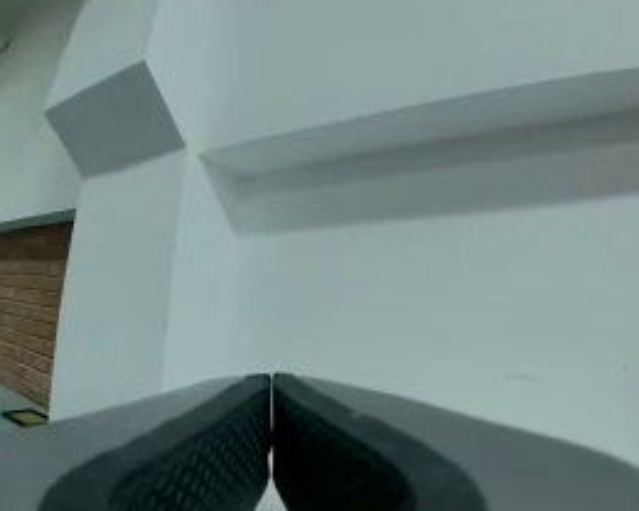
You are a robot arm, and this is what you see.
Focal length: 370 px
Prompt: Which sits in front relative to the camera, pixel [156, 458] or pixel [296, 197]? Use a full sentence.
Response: Of pixel [156, 458] and pixel [296, 197], the one in front from the camera's view is pixel [156, 458].

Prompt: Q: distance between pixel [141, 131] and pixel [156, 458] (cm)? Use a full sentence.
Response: The real-world distance between pixel [141, 131] and pixel [156, 458] is approximately 79.4 cm.

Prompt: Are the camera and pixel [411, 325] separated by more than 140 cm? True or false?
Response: False.

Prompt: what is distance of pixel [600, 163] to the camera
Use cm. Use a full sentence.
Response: Relative to the camera, pixel [600, 163] sits at a depth of 56.4 cm.

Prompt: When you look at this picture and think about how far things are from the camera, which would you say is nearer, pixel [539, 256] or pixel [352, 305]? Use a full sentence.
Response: Between pixel [539, 256] and pixel [352, 305], the one more in the foreground is pixel [539, 256].

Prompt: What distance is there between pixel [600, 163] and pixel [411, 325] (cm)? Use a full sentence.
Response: The 3D distance between pixel [600, 163] and pixel [411, 325] comes to 43.6 cm.

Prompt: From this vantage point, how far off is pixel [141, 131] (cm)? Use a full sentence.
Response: Pixel [141, 131] appears at a camera distance of 70.8 cm.

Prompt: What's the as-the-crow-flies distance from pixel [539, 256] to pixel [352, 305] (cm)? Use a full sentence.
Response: Between pixel [539, 256] and pixel [352, 305], the distance is 33.9 cm.

